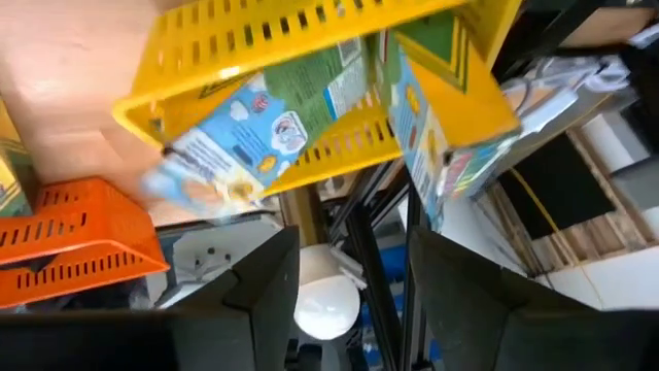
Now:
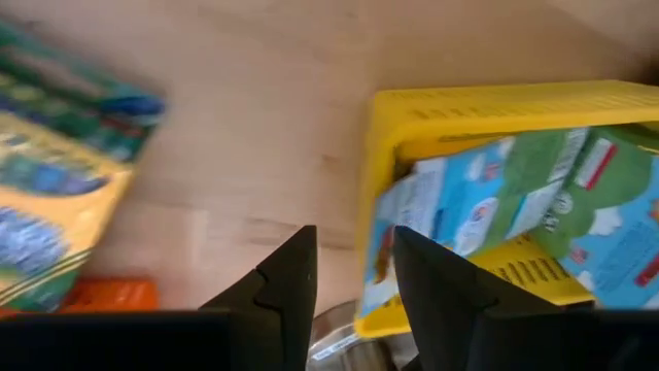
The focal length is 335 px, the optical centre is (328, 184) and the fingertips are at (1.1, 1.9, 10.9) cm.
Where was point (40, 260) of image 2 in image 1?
out of view
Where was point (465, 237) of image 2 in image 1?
[285, 143]
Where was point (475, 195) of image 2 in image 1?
[262, 122]
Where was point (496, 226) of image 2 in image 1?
[313, 120]
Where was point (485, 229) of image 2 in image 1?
[301, 128]
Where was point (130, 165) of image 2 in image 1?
out of view
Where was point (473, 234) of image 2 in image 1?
[291, 137]
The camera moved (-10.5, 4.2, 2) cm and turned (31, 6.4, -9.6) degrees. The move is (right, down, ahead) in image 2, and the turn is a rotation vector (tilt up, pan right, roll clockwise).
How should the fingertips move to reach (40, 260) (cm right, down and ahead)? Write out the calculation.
Same point in image 1: out of view, so can't triangulate
Depth ≈ 13.4 cm
Right of the camera ≈ -11.7 cm
Down from the camera ≈ 3.1 cm
From the fingertips = (right, down, depth) − fingertips = (-11.7, 3.1, 13.4) − (1.1, 1.9, 10.9) = (-12.8, 1.2, 2.5) cm
If I closed now, would that point be between the fingertips? no
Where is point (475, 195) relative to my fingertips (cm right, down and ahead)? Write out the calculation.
Same point in image 1: (262, 122)
Lens distortion: small
With the camera's turn undone = (262, 122) rotated by (-31, -6.4, 9.6) degrees = (214, 295)
Disparity in x = 214 − 475 = -261 px
Pixels from centre = 214 − 328 = -114 px
Depth = (focal length × move right − pixels from centre × move ahead) / disparity = (335 × (-10.5) − (-114) × 2) / (-261) = (-3517.5 − (-228)) / (-261) = -3289.5 / (-261) = 12.6 cm
Right of the camera = (x − centre x) × depth / focal length = (475 − 328) × 12.6 / 335 = 5.5 cm
Down from the camera = (y − centre y) × depth / focal length = (195 − 184) × 12.6 / 335 = 0.4 cm
From the fingertips = (right, down, depth) − fingertips = (5.5, 0.4, 12.6) − (1.1, 1.9, 10.9) = (4.4, -1.5, 1.7) cm
If I closed now, would that point be between the fingertips? no
